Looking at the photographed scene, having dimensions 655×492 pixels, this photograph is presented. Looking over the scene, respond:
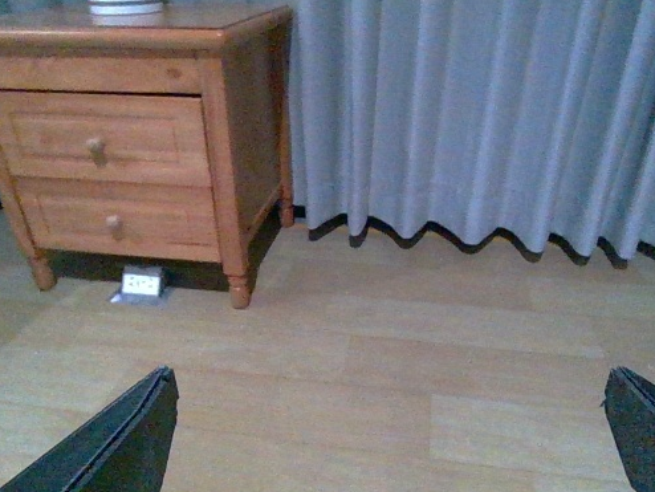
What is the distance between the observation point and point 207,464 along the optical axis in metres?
0.730

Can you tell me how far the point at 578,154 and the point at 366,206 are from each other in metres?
0.452

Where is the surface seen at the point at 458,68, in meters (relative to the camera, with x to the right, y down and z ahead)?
(0.253, -0.343, 1.025)

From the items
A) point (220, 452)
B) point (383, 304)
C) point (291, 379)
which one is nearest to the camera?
point (220, 452)

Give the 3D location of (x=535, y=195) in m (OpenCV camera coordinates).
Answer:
(0.439, -0.106, 1.105)

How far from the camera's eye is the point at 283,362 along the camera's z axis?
35.94 inches

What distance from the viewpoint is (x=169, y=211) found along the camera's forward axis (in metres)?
0.909

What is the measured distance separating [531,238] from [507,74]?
0.359 m

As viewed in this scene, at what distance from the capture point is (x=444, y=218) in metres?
1.195

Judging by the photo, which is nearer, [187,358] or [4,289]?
[187,358]

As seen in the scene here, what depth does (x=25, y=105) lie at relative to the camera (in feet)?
2.816

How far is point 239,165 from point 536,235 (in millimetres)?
658

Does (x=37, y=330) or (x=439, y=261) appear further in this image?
(x=439, y=261)

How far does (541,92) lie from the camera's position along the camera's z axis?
3.316 ft

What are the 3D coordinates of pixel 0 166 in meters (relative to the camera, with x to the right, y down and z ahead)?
(-0.552, -0.134, 0.911)

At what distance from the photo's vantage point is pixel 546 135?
104.3 centimetres

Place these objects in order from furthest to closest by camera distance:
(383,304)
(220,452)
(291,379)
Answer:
(383,304) > (291,379) > (220,452)

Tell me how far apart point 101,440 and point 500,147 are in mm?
1092

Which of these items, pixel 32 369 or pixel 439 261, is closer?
pixel 32 369

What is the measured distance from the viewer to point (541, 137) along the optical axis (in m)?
1.051

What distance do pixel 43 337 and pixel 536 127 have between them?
3.391 feet

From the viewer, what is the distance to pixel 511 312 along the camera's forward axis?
3.341ft

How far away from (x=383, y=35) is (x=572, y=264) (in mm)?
639
